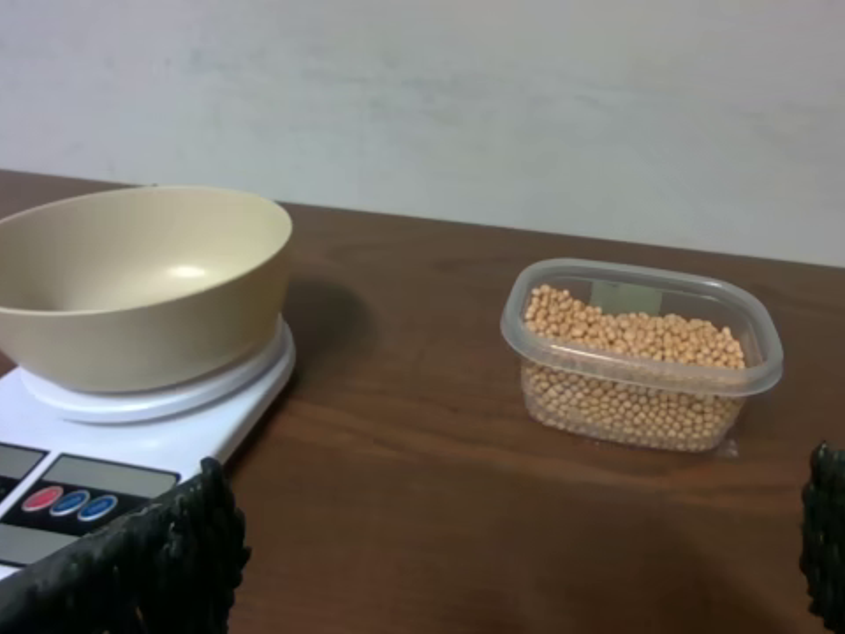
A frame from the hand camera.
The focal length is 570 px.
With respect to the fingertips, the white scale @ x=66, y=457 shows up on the left side of the frame.
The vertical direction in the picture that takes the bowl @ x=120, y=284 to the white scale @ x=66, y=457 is down.
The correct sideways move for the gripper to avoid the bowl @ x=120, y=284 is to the right.
